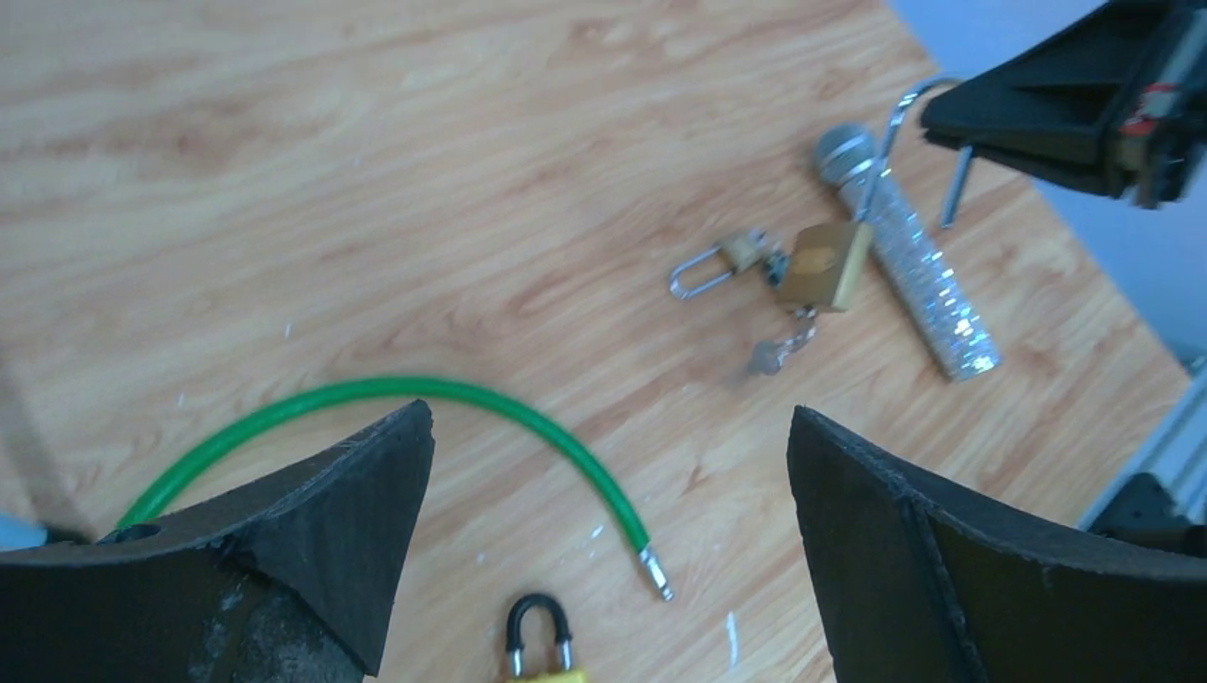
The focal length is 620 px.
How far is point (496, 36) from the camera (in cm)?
48.5
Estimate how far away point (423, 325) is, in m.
0.386
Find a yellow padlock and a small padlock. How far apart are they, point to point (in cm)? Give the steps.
Yellow padlock: pixel (543, 601), depth ≈ 33.9 cm
Small padlock: pixel (827, 259), depth ≈ 40.7 cm
Offset across the image ≈ 26.8 cm
Depth offset = 40.7 - 33.9 = 6.8 cm
Straight-line distance = sqrt(offset across the image^2 + depth offset^2) = sqrt(26.8^2 + 6.8^2) = 27.6 cm
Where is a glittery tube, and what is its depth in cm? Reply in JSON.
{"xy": [948, 323], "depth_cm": 47.9}
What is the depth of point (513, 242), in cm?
42.5
